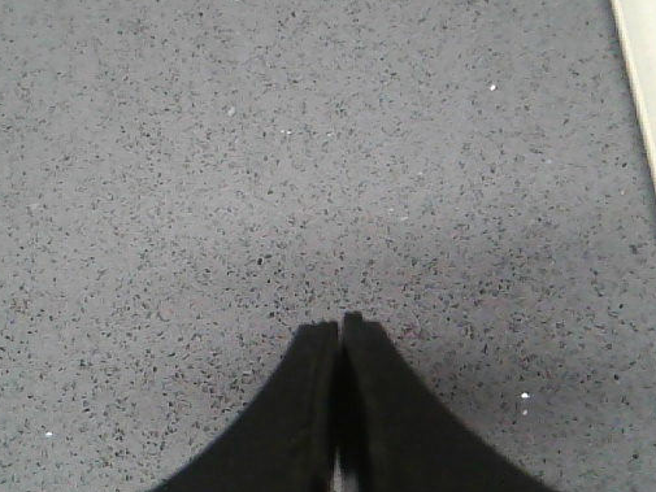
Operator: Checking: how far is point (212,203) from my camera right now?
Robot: 343 millimetres
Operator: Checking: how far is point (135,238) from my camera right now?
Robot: 344 millimetres
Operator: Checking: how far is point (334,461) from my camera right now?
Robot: 109 millimetres
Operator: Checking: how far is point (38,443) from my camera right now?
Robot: 321 millimetres
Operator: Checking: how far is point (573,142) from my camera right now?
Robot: 322 millimetres
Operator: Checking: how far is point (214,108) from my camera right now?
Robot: 359 millimetres
